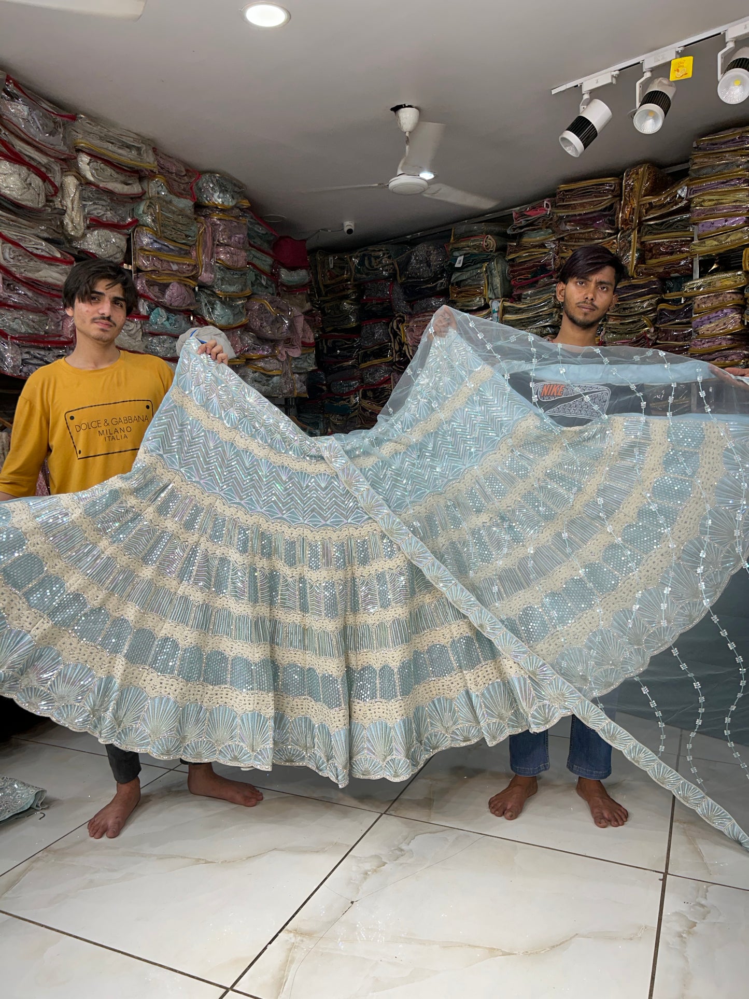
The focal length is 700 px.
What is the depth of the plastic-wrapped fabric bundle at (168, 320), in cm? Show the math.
Edges: (138, 307), (192, 325)
Physical span: about 28.2 cm
Apparent span = sqrt((192 - 138)^2 + (325 - 307)^2) = 57 px
Depth = focal length * physical span / apparent span = 700 * 28.2 / 57 = 346.3 cm
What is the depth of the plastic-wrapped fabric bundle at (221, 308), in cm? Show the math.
Edges: (195, 309), (247, 321)
Physical span: about 29.1 cm
Apparent span = sqrt((247 - 195)^2 + (321 - 309)^2) = 53 px
Depth = focal length * physical span / apparent span = 700 * 29.1 / 53 = 384.3 cm
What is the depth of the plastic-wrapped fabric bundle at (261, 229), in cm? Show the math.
Edges: (243, 212), (278, 237)
Physical span: about 25.9 cm
Apparent span = sqrt((278 - 243)^2 + (237 - 212)^2) = 43 px
Depth = focal length * physical span / apparent span = 700 * 25.9 / 43 = 421.6 cm
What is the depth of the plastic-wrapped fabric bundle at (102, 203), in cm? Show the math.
Edges: (61, 205), (133, 205)
Physical span: about 31.3 cm
Apparent span = 133 - 61 = 72 px
Depth = focal length * physical span / apparent span = 700 * 31.3 / 72 = 304.3 cm
